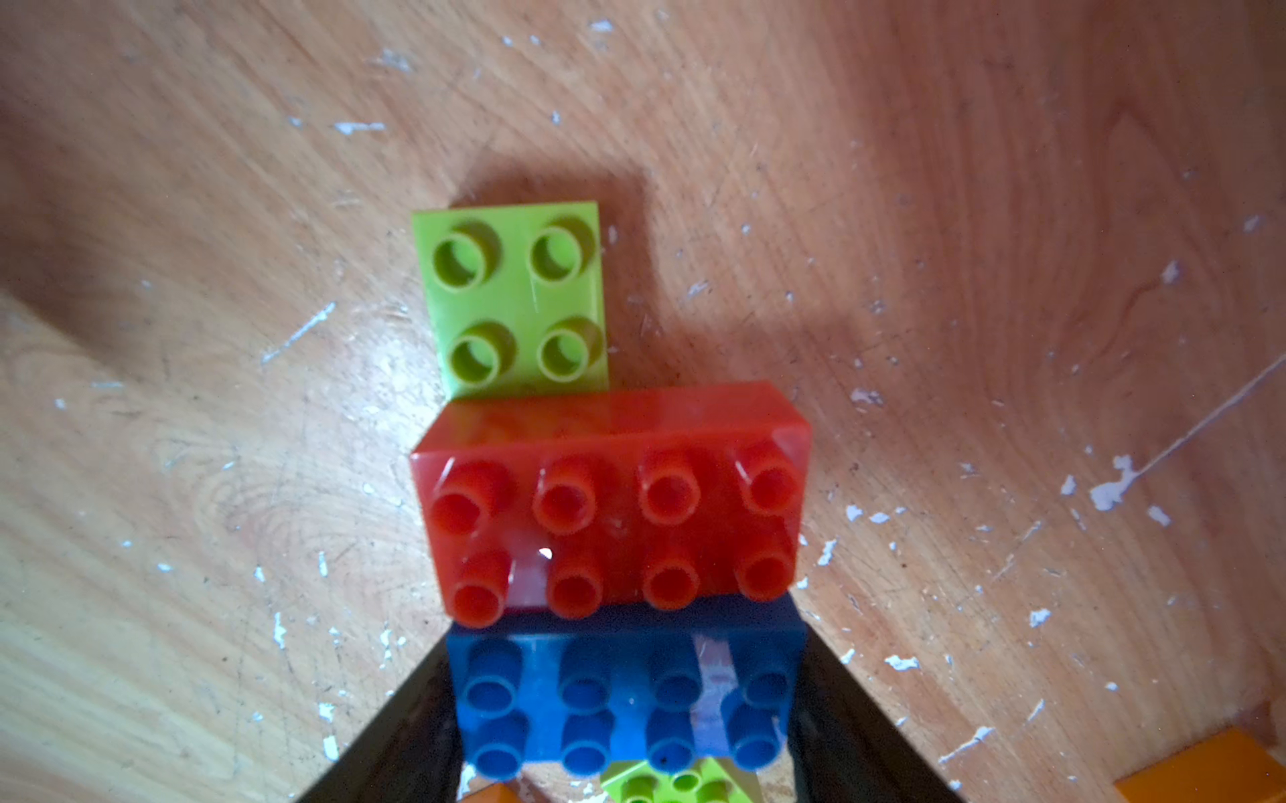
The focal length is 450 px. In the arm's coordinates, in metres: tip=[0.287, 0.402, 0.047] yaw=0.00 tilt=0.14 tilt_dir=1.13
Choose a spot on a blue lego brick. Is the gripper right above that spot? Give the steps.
Blue lego brick: pixel (717, 648)
Spot straight below the gripper: (633, 649)
Gap right in the image: about 0.014 m
Gap up in the image: about 0.012 m
Image right, in the arm's axes = (cos(yaw), sin(yaw)) = (cos(0.00), sin(0.00)) = (1.000, 0.000)
Image up, in the arm's axes = (-sin(yaw), cos(yaw)) = (0.000, 1.000)
Move = gap right * image right + gap up * image up = 0.014 * (1.000, 0.000) + 0.012 * (0.000, 1.000) = (0.014, 0.012) m
Goal = tip + move = (0.287, 0.402) + (0.014, 0.012) = (0.301, 0.414) m
Distance to move = sqrt(0.014^2 + 0.012^2) = 0.018 m
Lined up (within 0.02 m)? 0.018 < 0.02, so yes
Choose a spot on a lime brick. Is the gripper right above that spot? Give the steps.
Lime brick: pixel (511, 263)
Spot straight below the gripper: (633, 649)
Gap right in the image: about -0.022 m
Gap up in the image: about 0.073 m
Image right, in the arm's axes = (cos(yaw), sin(yaw)) = (cos(0.00), sin(0.00)) = (1.000, 0.000)
Image up, in the arm's axes = (-sin(yaw), cos(yaw)) = (0.000, 1.000)
Move = gap right * image right + gap up * image up = -0.022 * (1.000, 0.000) + 0.073 * (0.000, 1.000) = (-0.022, 0.073) m
Goal = tip + move = (0.287, 0.402) + (-0.022, 0.073) = (0.265, 0.475) m
Distance to move = sqrt((-0.022)^2 + 0.073^2) = 0.076 m
Lined up (within 0.02 m)? 0.076 >= 0.02, so no
